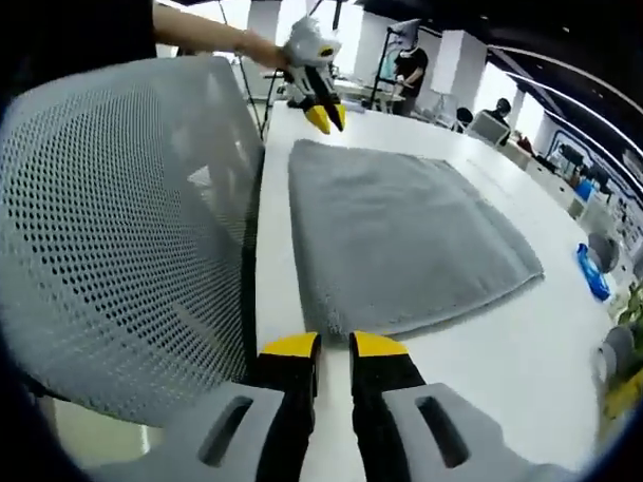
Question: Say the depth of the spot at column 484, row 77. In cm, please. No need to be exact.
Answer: 272 centimeters

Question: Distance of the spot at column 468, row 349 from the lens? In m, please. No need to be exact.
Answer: 0.14 meters

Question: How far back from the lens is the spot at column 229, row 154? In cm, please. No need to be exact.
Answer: 24 centimeters

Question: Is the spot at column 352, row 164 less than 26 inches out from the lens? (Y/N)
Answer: Y

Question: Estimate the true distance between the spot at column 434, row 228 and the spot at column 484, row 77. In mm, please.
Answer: 5284 millimeters

